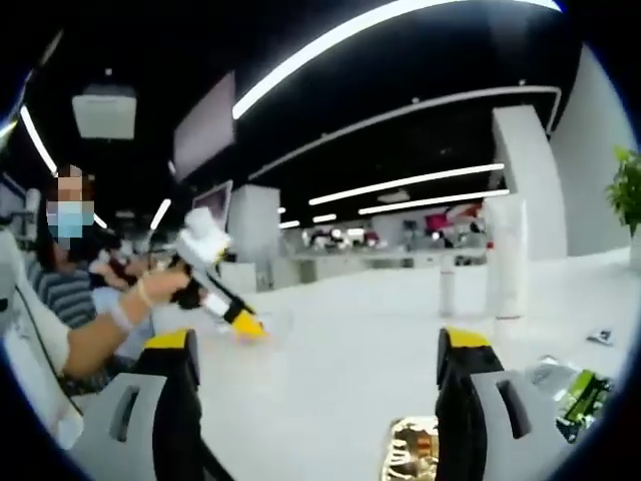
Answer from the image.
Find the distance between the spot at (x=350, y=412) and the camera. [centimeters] 13.1 centimeters.
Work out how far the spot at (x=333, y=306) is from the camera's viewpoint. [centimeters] 49.2 centimeters, roughly.
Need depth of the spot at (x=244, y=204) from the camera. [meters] Maybe 4.651 meters.
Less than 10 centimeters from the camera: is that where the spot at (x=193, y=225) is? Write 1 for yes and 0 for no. 0
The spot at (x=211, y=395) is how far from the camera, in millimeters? About 145 millimeters from the camera.
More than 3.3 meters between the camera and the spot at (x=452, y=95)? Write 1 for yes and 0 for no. 0
